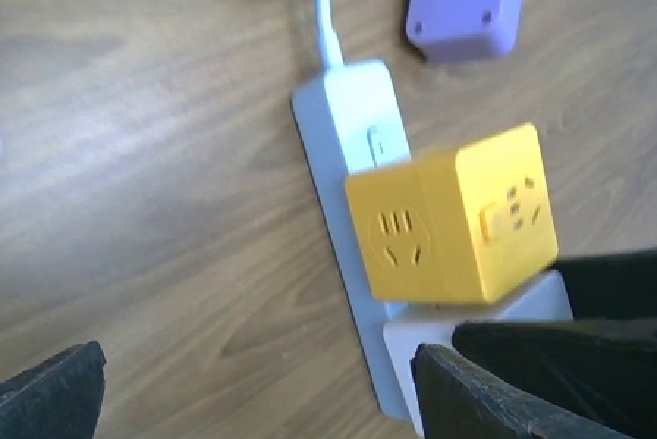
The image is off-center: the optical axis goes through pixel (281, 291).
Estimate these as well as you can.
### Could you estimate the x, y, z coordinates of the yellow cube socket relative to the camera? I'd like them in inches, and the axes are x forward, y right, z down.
(8.4, 2.6, -1.0)

